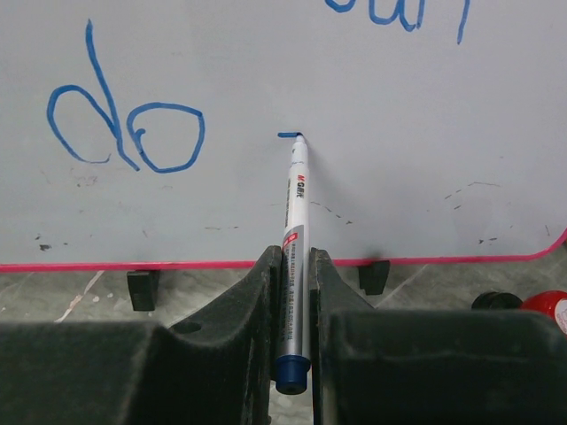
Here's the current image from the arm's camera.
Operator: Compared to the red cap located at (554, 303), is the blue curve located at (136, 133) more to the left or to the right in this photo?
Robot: left
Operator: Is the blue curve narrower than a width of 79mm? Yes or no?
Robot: yes
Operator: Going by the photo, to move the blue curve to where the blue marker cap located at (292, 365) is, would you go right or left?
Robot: right
